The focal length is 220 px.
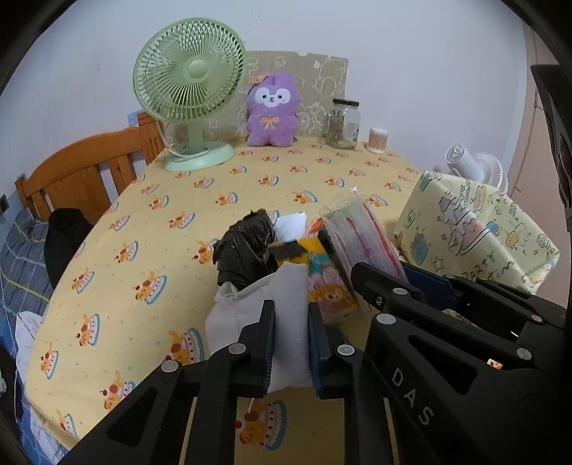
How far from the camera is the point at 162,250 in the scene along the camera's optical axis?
22.9 cm

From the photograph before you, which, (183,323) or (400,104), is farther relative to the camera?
(400,104)

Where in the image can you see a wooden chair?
[82, 171]

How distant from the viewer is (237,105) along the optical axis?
526mm

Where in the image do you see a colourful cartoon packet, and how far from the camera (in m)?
(327, 283), 0.153 m

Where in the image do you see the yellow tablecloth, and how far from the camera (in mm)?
(143, 250), 228 mm

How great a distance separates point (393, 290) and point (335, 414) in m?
0.10

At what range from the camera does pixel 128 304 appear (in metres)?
0.17

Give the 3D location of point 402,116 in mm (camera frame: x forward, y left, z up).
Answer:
(580, -391, 458)

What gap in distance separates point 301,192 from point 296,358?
0.28 meters

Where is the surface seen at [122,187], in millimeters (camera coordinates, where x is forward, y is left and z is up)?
(587, 583, 218)

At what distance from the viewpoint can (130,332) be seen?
0.492 feet

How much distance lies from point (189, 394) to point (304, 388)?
0.10 m

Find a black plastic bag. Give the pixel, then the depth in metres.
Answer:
(247, 246), 0.173 metres

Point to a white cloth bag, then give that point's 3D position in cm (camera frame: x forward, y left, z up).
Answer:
(282,304), at (11.1, 0.3, -2.8)

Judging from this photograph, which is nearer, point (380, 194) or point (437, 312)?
point (437, 312)

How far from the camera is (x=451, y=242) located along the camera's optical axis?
153 millimetres

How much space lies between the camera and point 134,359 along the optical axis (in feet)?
0.44

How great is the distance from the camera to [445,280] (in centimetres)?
9.8

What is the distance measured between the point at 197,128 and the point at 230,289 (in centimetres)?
42.1

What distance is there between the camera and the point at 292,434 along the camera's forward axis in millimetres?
107

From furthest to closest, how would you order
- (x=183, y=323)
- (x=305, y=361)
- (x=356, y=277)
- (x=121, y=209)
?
1. (x=121, y=209)
2. (x=183, y=323)
3. (x=356, y=277)
4. (x=305, y=361)
